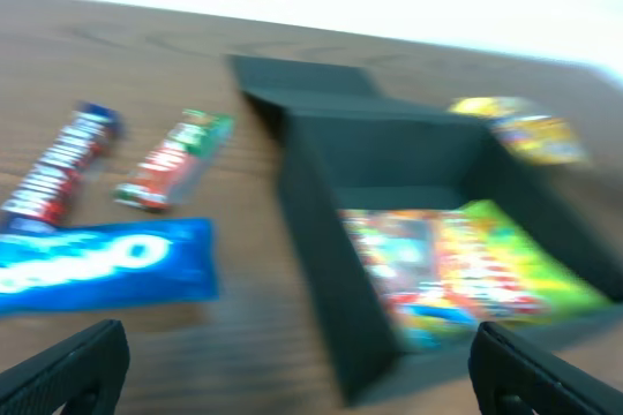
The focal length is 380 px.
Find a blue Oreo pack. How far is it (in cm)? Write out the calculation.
Pixel: (114, 265)
Endpoints: (63, 229), (71, 310)
Apparent span = √((71 - 63)² + (310 - 229)²) = 81 px
Physical span ≈ 4.5 cm
Distance = focal length · physical span / apparent span = 380 · 4.5 / 81 = 21.1 cm
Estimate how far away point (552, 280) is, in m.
0.274
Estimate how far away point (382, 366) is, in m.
0.178
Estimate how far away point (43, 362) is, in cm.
6.9
